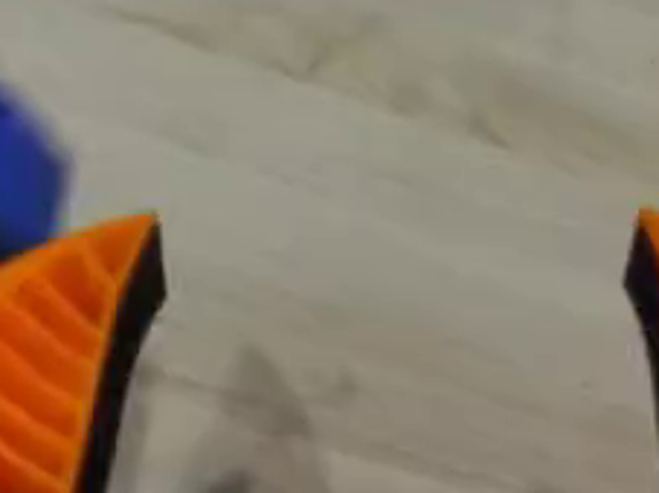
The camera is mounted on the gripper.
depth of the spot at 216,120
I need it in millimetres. 287 mm
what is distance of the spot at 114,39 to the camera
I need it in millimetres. 295 mm
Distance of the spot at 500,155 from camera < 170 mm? No
